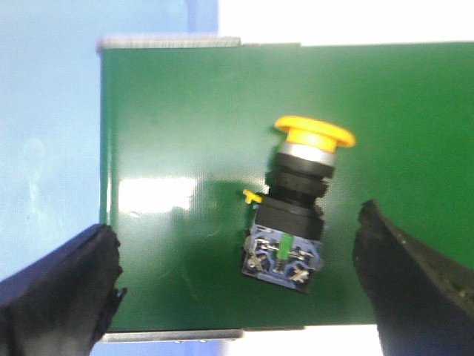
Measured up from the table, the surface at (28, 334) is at 12.5 cm.
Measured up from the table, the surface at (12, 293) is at 12.7 cm.
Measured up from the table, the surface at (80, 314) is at 10.7 cm.
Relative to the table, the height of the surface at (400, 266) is 10.8 cm.
